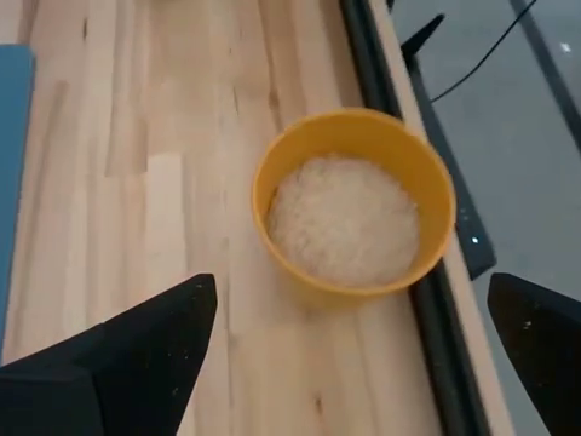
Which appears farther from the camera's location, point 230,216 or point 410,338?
point 230,216

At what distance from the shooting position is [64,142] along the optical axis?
0.893 ft

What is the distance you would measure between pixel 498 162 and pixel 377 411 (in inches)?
46.21

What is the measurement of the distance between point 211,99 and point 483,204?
41.28 inches

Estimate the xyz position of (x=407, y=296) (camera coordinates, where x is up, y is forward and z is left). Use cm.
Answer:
(-4.8, 23.5, -7.2)

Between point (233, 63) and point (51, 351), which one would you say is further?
point (233, 63)

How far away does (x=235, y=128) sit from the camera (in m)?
0.278

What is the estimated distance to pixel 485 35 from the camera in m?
1.388

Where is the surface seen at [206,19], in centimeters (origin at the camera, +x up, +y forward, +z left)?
(15.7, 31.7, 6.6)

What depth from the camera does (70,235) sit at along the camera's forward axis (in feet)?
0.812

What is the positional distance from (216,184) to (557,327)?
8.52 inches

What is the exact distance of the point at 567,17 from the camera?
56.69 inches

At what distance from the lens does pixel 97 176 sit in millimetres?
263

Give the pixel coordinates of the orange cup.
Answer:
[352, 204]

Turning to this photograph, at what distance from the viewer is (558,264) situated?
1.059 metres

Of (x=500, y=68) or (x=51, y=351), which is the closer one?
(x=51, y=351)

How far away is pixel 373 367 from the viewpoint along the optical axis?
219 millimetres

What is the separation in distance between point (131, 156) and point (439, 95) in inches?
48.47
